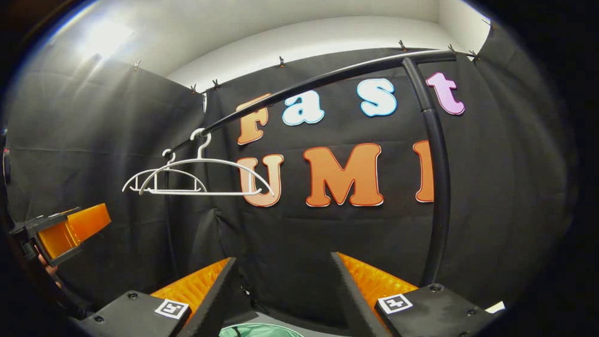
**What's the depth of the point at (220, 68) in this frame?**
2095 millimeters

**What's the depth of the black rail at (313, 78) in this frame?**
283 millimeters

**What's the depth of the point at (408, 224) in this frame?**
769 millimeters

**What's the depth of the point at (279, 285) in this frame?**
967 millimeters

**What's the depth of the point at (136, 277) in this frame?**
566 millimeters

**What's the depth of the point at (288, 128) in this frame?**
1084 millimeters

